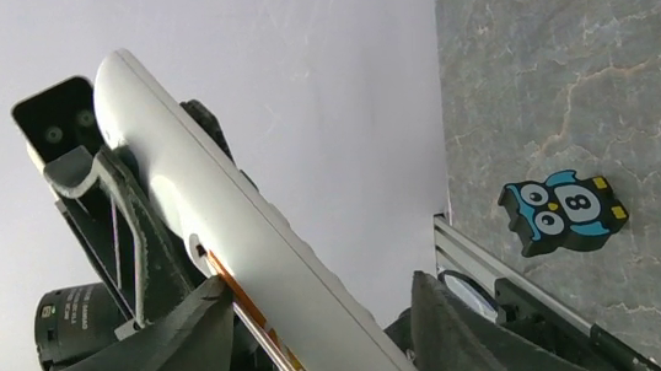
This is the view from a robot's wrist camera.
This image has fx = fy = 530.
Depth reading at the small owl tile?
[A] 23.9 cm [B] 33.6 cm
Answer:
[B] 33.6 cm
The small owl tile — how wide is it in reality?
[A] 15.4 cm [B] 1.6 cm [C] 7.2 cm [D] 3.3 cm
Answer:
[C] 7.2 cm
